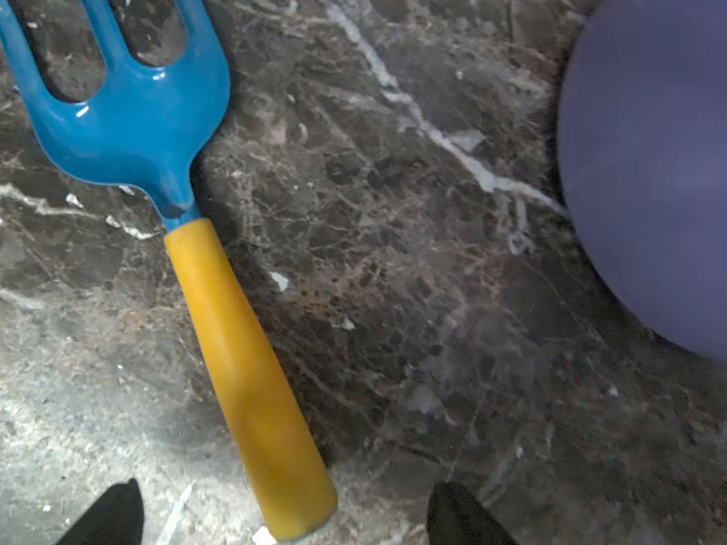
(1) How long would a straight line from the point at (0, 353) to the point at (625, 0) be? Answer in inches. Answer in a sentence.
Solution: Taking depth into account, the point at (0, 353) and the point at (625, 0) are 9.7 in apart.
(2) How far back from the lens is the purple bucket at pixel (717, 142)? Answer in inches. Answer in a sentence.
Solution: From where the picture was taken, the purple bucket at pixel (717, 142) is about 4.7 in away.
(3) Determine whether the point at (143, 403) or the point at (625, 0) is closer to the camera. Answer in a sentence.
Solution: In the depth comparison of the point at (143, 403) and the point at (625, 0), the closer one is the point at (143, 403).
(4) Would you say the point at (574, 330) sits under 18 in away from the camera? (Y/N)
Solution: Y
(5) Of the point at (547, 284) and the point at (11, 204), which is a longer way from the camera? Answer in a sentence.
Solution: Measured from the camera, the farther of the point at (547, 284) and the point at (11, 204) is the point at (547, 284).
